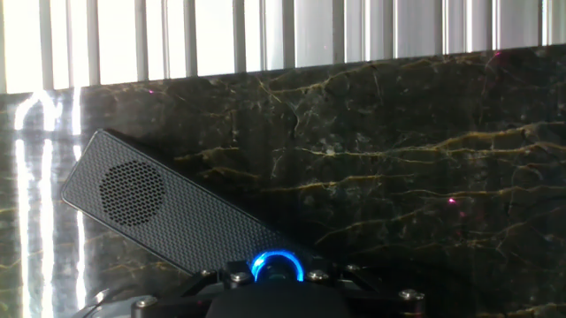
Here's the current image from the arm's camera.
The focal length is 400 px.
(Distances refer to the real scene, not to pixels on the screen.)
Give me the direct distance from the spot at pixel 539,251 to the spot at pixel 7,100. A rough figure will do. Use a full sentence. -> The real-world distance between the spot at pixel 539,251 and the spot at pixel 7,100 is approximately 445 mm.
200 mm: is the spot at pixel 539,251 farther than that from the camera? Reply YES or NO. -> YES
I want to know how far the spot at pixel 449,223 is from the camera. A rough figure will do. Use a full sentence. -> As far as I can tell, the spot at pixel 449,223 is 318 mm from the camera.
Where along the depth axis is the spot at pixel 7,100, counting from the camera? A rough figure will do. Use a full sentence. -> The spot at pixel 7,100 lies at roughly 328 mm from the camera.
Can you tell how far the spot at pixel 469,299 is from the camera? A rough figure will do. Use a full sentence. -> The spot at pixel 469,299 sits 320 mm from the camera.
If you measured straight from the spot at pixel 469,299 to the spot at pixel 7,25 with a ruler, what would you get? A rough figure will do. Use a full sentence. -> Between the spot at pixel 469,299 and the spot at pixel 7,25, the distance is 436 mm.
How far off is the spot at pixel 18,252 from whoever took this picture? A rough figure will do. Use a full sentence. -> Seen from the camera, the spot at pixel 18,252 lies at a depth of 333 mm.
